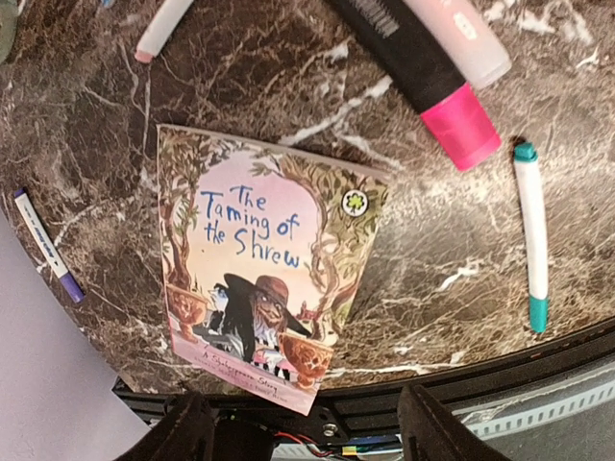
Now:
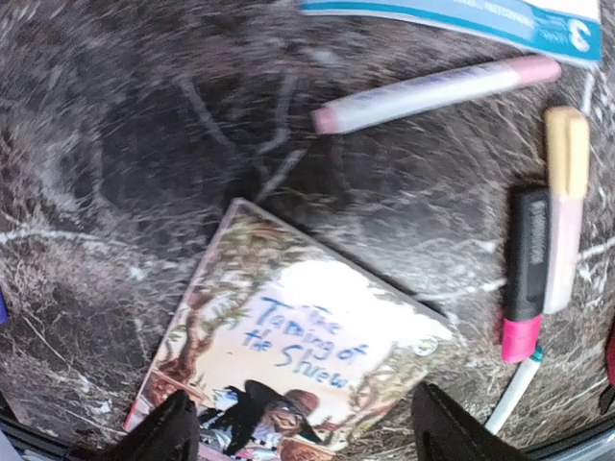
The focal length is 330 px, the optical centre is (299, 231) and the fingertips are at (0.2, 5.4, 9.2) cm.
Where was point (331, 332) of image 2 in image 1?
[260, 209]
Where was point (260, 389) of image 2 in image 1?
[238, 281]
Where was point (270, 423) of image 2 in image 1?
[260, 317]
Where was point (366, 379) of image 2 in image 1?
[315, 253]
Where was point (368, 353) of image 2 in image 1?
[301, 223]
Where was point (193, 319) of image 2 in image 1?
[170, 228]
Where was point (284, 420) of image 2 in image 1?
[269, 312]
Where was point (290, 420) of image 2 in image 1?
[274, 311]
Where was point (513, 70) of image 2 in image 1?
out of view
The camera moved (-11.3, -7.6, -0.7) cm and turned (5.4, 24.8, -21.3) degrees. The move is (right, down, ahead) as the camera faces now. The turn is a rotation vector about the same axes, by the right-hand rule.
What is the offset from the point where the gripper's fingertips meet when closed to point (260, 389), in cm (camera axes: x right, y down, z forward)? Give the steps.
In image 1: (238, 281)
Lens distortion: large, but it mostly cancels out here
Corrected for the turn = (238, 281) rotated by (-5.4, -24.8, 21.3) degrees = (40, 265)
Shift in x = 40 - 260 = -220 px
Pixels from centre = 40 - 299 = -259 px
Depth = (focal length × move right - pixels from centre × move ahead) / shift = (330 × (-11.3) - (-259) × (-0.7)) / (-220) = (-3729 - 181.3) / (-220) = -3910.3 / (-220) = 17.8 cm
Right of the camera ≈ -2.2 cm
Down from the camera ≈ 9.2 cm
Offset = (right, down, depth) - fingertips = (-2.2, 9.2, 17.8) - (0.2, 5.4, 9.2) = (-2.4, 3.8, 8.6) cm
Between the fingers? no
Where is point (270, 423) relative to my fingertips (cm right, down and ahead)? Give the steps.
In image 1: (260, 317)
Lens distortion: large, but it mostly cancels out here
Corrected for the turn = (260, 317) rotated by (-5.4, -24.8, 21.3) degrees = (51, 316)
Shift in x = 51 - 270 = -219 px
Pixels from centre = 51 - 299 = -248 px
Depth = (focal length × move right - pixels from centre × move ahead) / shift = (330 × (-11.3) - (-248) × (-0.7)) / (-219) = (-3729 - 173.6) / (-219) = -3902.6 / (-219) = 17.8 cm
Right of the camera ≈ -1.8 cm
Down from the camera ≈ 11.7 cm
Offset = (right, down, depth) - fingertips = (-1.8, 11.7, 17.8) - (0.2, 5.4, 9.2) = (-2.0, 6.3, 8.6) cm
Between the fingers? no
